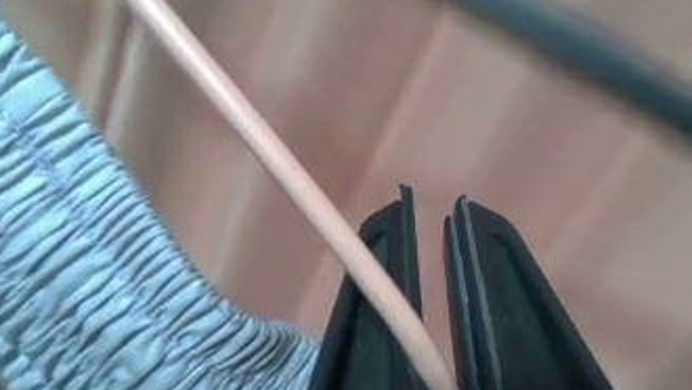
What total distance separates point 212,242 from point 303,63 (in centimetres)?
24.4

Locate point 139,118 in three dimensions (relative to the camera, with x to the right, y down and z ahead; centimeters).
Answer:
(-21.3, -7.9, 73.7)

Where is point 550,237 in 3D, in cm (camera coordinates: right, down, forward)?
(18.4, 3.9, 59.8)

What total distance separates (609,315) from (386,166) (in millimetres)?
245

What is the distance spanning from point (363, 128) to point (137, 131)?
26.3 cm

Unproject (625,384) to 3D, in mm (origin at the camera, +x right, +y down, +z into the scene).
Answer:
(268, 181, 622)

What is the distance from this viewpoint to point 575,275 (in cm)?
60.1

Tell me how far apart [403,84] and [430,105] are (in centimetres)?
3.0

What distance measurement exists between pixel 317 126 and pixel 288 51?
72 mm

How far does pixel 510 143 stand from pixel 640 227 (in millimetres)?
130

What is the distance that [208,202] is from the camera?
740 mm

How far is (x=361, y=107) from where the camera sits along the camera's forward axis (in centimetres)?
62.2

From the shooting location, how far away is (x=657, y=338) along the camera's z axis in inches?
23.26

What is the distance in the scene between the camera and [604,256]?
1.912 feet

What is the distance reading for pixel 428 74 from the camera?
58.6cm

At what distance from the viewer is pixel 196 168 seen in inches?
28.56

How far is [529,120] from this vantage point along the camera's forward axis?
1.857 feet

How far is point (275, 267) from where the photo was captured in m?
0.742
